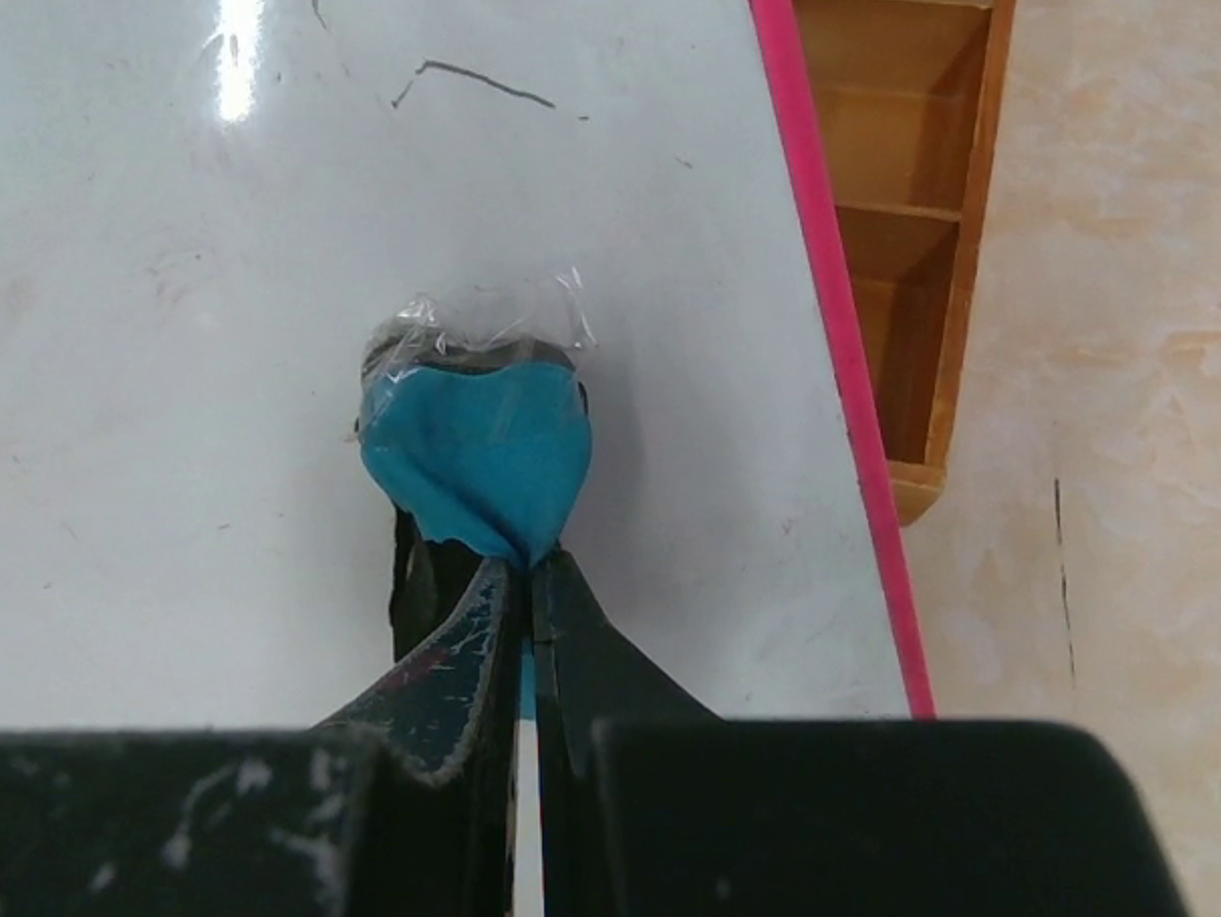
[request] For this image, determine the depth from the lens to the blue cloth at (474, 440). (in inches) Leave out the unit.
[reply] 5.1
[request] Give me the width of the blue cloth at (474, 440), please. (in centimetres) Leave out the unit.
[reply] 3.4
